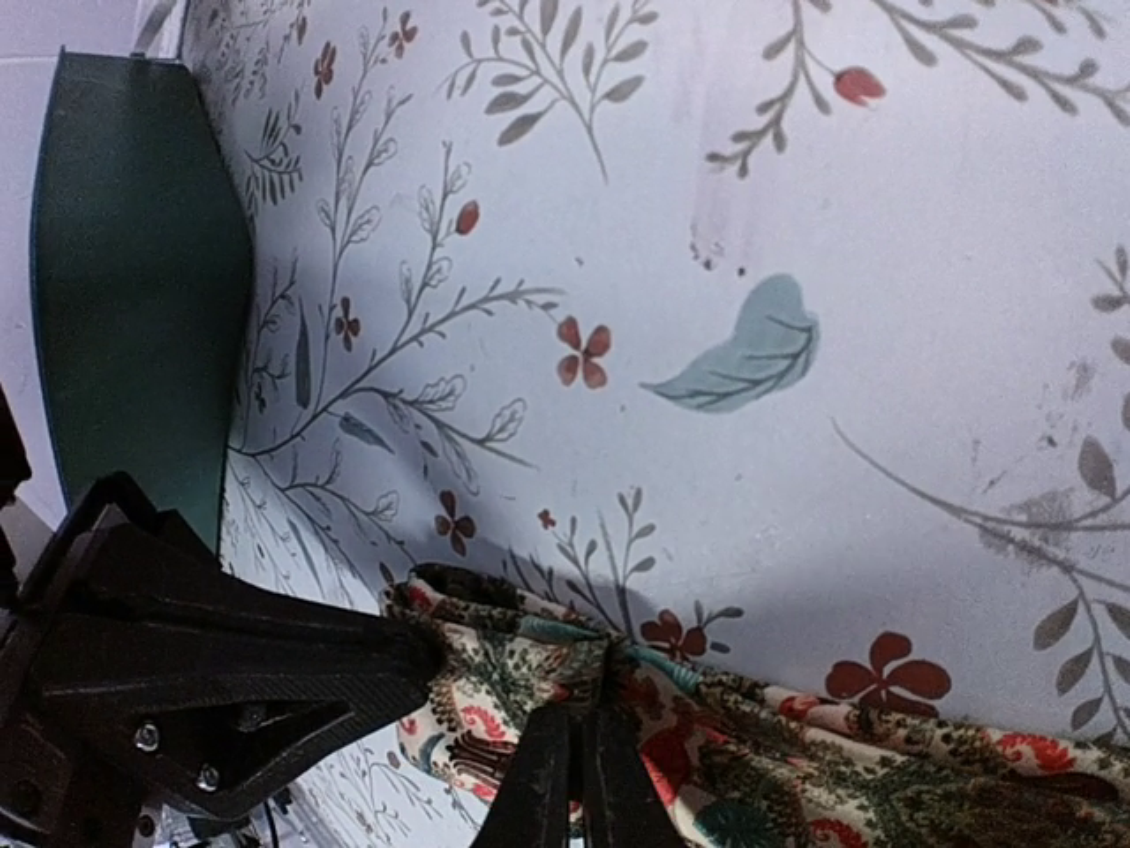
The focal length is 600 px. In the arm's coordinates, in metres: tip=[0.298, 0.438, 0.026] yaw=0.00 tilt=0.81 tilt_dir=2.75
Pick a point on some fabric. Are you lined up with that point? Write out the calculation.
Fabric: at (754, 764)
Where the gripper would land if lowered straight down: (623, 697)
Gap right in the picture ≈ 0.030 m
Gap up in the picture ≈ 0.004 m
Picture right, in the arm's axes = (cos(yaw), sin(yaw)) = (cos(0.00), sin(0.00)) = (1.000, 0.000)
Picture up, in the arm's axes = (-sin(yaw), cos(yaw)) = (0.000, 1.000)
Move = gap right · picture right + gap up · picture up = 0.030 · (1.000, 0.000) + 0.004 · (0.000, 1.000) = (0.030, 0.004) m
Goal = tip + move = (0.298, 0.438) + (0.030, 0.004) = (0.328, 0.442) m
Distance to move = √(0.030² + 0.004²) = 0.030 m
Lined up (within 0.02 m)? 0.030 ≥ 0.02, so no
